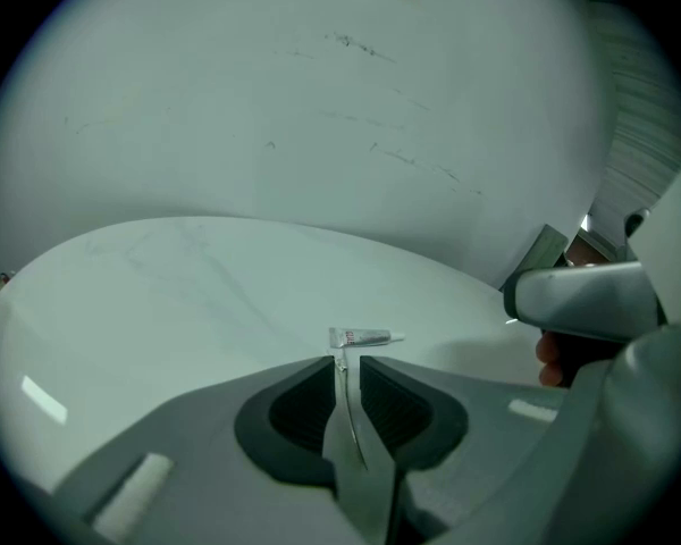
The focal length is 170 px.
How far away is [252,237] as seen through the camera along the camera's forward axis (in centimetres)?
23.9

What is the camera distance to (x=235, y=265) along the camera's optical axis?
185mm

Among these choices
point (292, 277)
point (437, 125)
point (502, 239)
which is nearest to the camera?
point (292, 277)

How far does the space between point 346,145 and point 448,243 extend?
352mm

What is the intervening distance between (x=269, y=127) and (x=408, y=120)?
0.727 ft

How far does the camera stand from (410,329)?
0.178 metres

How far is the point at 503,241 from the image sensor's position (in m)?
0.458

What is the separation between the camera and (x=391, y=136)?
0.234m

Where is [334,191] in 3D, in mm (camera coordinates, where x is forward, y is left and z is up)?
(279, 11, 140)

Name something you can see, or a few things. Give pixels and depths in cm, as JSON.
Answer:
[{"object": "tube", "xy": [366, 341], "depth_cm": 15.1}]

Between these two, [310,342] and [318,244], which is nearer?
[310,342]

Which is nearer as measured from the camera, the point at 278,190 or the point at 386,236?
the point at 278,190

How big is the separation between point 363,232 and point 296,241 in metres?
0.144

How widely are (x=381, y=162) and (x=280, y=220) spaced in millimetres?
204

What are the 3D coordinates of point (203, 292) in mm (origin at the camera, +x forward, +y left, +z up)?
(143, 134, -19)

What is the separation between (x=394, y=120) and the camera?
0.716 ft

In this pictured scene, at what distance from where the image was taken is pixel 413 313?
20.1 cm

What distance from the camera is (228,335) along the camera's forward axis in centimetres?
12.1
